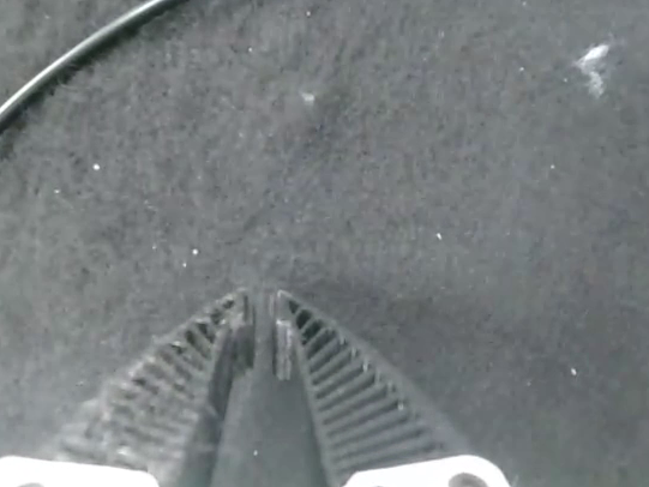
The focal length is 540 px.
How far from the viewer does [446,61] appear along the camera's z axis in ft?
0.462

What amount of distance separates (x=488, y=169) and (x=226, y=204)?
67mm

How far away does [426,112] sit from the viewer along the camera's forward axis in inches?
5.52

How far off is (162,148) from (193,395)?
2.71 inches

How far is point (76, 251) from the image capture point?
0.444 ft

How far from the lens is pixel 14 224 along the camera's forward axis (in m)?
0.135

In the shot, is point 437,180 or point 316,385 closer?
point 316,385

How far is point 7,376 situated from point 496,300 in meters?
0.123

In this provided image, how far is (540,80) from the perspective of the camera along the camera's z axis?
0.141 metres

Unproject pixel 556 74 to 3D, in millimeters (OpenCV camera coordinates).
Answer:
(59, -43, 141)

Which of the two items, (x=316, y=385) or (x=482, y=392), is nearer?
(x=316, y=385)

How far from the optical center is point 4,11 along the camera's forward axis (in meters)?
0.136

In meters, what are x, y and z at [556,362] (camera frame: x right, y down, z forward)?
(0.057, 0.029, 0.138)

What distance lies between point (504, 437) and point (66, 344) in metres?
0.110

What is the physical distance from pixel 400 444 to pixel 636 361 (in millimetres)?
81

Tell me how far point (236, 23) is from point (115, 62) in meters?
0.033

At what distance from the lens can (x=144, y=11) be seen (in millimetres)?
137

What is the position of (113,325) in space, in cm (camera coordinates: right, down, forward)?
(-5.3, 2.1, 13.5)

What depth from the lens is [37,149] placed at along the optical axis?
0.136m

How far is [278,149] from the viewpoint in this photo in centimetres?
13.9
